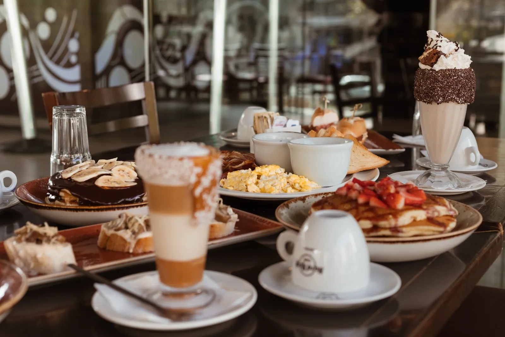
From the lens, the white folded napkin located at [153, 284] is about 87.6 cm away.
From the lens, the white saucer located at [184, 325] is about 79.4 cm away.
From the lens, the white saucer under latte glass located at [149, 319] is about 80.7 cm away.
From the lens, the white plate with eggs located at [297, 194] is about 122.5 cm away.
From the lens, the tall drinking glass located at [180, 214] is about 80.3 cm away.
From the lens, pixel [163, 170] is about 78.1 cm away.
